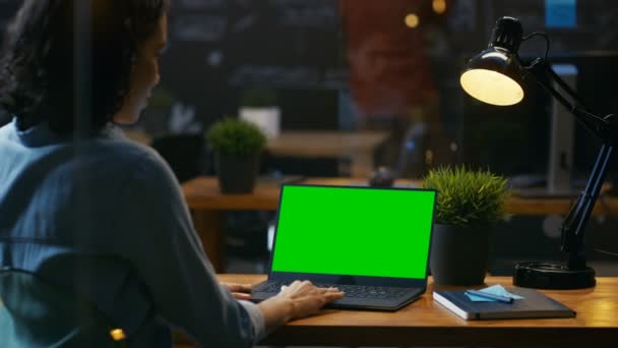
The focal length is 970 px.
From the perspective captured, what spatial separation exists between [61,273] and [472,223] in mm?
950

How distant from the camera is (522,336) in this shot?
1.74 metres

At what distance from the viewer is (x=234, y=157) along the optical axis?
3.89 meters

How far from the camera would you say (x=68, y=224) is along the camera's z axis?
4.81 ft

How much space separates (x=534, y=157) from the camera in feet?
12.4

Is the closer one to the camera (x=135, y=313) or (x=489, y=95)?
(x=135, y=313)

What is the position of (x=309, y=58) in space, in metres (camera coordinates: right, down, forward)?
(0.00, -0.78, 6.57)

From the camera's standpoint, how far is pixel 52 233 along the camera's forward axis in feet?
4.85

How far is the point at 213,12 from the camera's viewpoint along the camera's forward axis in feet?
21.9

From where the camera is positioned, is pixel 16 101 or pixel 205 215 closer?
pixel 16 101

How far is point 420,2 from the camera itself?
5590 mm

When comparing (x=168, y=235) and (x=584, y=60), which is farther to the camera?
(x=584, y=60)

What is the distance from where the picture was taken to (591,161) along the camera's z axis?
369 cm

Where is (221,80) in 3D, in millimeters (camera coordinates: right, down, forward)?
(-607, -642, 6699)

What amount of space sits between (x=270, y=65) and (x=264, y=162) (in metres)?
0.88

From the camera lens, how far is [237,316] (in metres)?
1.57

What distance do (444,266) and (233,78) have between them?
472 cm

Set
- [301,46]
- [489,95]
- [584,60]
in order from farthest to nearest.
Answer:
[301,46]
[584,60]
[489,95]

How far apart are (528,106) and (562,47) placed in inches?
77.2

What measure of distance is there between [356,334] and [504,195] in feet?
1.87

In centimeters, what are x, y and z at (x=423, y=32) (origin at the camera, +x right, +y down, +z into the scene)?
(67, -83, 568)

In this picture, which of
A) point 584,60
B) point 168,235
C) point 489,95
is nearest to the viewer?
point 168,235

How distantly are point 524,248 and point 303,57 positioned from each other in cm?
358
